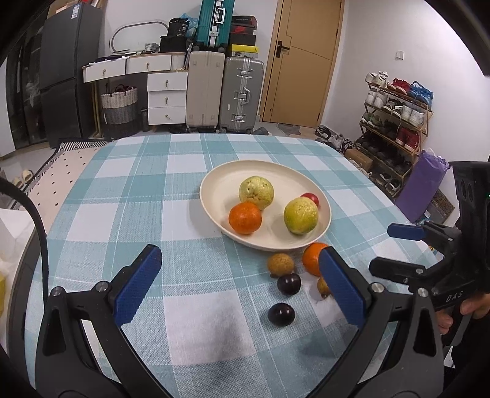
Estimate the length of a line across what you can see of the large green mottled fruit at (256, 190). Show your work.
Physical span ≈ 4.7 cm
Edge pixels: (240, 184), (273, 198)
Span in the image = √((273 − 240)² + (198 − 184)²) = 36 px
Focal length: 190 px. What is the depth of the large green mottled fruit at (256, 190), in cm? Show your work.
Depth = focal length × physical span ÷ span in the image = 190 × 4.7 ÷ 36 = 24.8 cm
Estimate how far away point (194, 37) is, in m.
1.21
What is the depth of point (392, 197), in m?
1.21
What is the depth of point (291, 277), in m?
0.17
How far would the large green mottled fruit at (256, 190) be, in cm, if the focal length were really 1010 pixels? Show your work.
Depth = focal length × physical span ÷ span in the image = 1010 × 4.7 ÷ 36 = 131.9 cm
